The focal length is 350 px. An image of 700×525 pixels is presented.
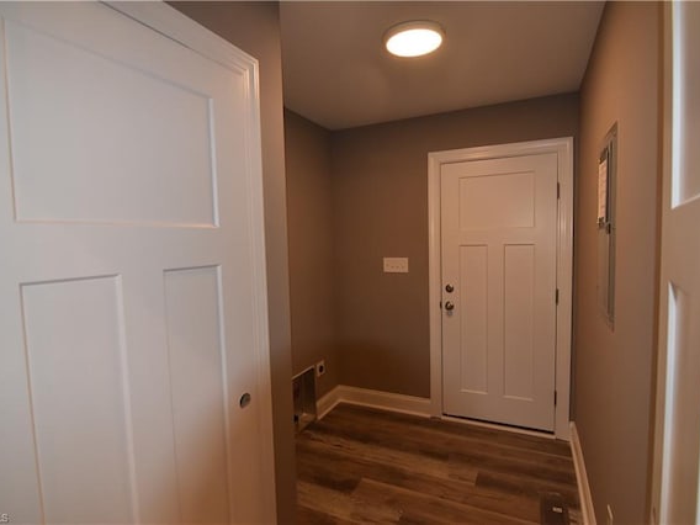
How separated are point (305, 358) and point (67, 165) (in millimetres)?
2215

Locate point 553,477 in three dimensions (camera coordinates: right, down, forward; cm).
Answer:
(122, 129, 211)

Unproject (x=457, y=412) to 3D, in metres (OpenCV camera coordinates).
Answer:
(0.87, 1.21, 2.84)

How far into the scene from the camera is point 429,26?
1517mm

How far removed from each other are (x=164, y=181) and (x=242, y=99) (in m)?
0.43

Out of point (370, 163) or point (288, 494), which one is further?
point (370, 163)

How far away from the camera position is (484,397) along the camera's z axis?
275 centimetres

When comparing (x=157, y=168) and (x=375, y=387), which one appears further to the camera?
(x=375, y=387)

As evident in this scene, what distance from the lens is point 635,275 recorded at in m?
1.05

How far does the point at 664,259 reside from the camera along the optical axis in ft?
1.82

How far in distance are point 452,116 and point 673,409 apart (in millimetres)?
2553

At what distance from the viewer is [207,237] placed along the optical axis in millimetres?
1093

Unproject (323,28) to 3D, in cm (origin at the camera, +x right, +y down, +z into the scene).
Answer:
(-12, -105, 158)

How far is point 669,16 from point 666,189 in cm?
25

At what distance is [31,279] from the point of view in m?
0.70

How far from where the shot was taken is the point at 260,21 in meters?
1.30

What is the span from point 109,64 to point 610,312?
5.92 feet

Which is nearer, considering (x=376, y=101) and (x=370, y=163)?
(x=376, y=101)

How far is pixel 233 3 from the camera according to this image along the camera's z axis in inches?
46.4

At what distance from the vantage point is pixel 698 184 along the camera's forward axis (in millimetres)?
435

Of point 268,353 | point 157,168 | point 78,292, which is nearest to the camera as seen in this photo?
point 78,292

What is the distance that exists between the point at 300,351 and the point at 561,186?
221 cm

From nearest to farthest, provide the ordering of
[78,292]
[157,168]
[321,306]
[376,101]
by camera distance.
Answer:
1. [78,292]
2. [157,168]
3. [376,101]
4. [321,306]
